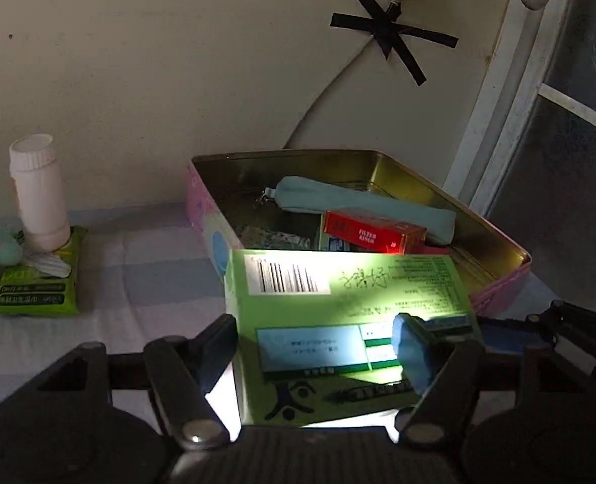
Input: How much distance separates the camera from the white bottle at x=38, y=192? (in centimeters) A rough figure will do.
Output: 27 centimeters
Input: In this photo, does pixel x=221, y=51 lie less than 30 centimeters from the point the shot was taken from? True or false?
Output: False
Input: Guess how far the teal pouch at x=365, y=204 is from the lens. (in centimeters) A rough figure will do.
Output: 39 centimeters
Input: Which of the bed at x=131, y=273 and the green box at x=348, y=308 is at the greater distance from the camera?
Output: The bed
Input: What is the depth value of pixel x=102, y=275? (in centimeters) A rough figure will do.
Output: 32 centimeters
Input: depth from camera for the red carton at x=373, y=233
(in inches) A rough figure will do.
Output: 13 inches
